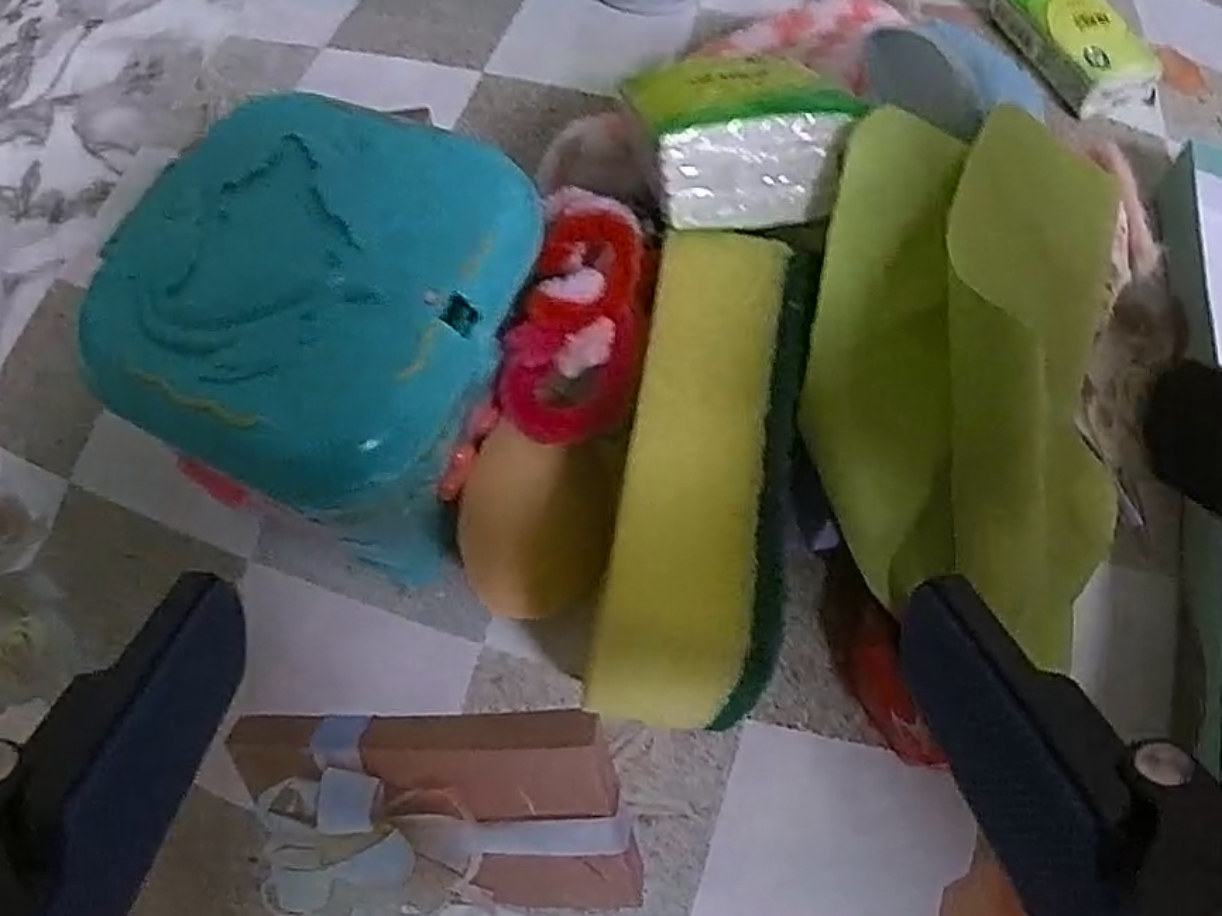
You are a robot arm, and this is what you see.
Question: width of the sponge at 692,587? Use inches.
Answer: 1.1

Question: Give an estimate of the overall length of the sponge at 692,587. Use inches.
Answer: 3.7

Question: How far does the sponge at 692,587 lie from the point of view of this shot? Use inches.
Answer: 5.5

